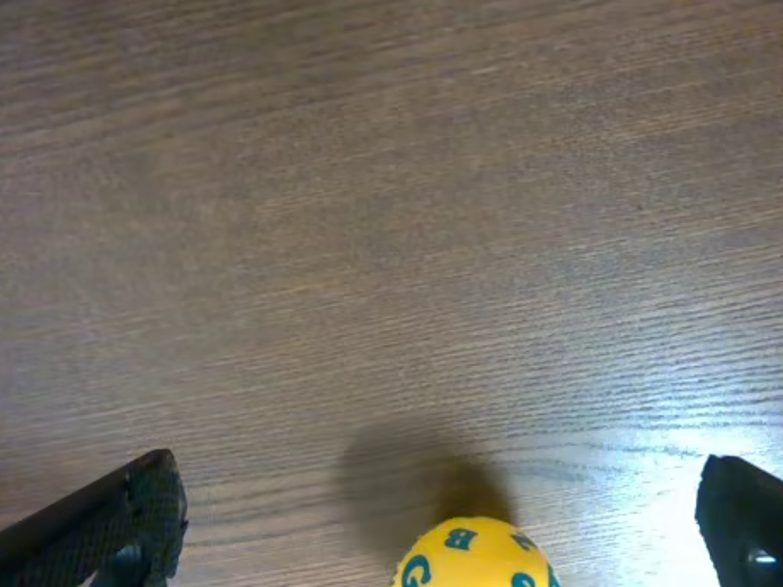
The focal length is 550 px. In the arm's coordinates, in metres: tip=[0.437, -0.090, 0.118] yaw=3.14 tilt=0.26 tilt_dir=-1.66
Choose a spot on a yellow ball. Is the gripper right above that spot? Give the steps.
Yellow ball: at (474, 553)
Going straight down, the gripper lands at: (442, 312)
Error right in the picture ≈ 0.010 m
Error up in the picture ≈ -0.077 m
Picture right, in the arm's axes = (cos(yaw), sin(yaw)) = (cos(3.14), sin(3.14)) = (-1.000, 0.002)
Picture up, in the arm's axes = (-sin(yaw), cos(yaw)) = (-0.002, -1.000)
Move = error right × picture right + error up × picture up = 0.010 × (-1.000, 0.002) + (-0.077) × (-0.002, -1.000) = (-0.010, 0.077) m
Goal = tip + move = (0.437, -0.090) + (-0.010, 0.077) = (0.427, -0.013) m
Length of the move = √((-0.010)² + 0.077²) = 0.078 m
Lined up (within 0.02 m)? 0.078 ≥ 0.02, so no
